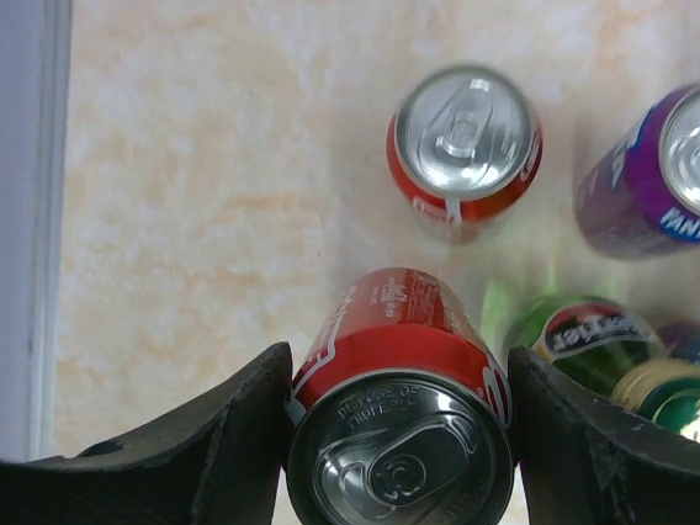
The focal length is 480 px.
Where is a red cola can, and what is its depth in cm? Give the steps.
Location: (463, 141)
Edge pixels: (406, 197), (522, 93)
Apparent span = √((522 − 406)² + (197 − 93)²) = 156 px
True span ≈ 6.0 cm
Distance from the camera = focal length × true span / apparent span = 480 × 6.0 / 156 = 18.5 cm
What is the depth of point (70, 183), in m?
0.335
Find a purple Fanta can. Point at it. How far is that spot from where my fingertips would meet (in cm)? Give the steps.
Where the fingertips would meet: pixel (403, 358), depth ≈ 14.9 cm
Purple Fanta can: pixel (696, 175), depth ≈ 17.8 cm
Forward = object depth − fingertip depth = 17.8 − 14.9 = 2.9 cm
Right of the fingertips ≈ 11.0 cm
Down from the fingertips ≈ -6.4 cm
Distance = √(forward² + right² + down²) = √(2.9² + 11.0² + (-6.4)²) = 13.1 cm
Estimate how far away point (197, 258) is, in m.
0.322
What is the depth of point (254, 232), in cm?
31.7
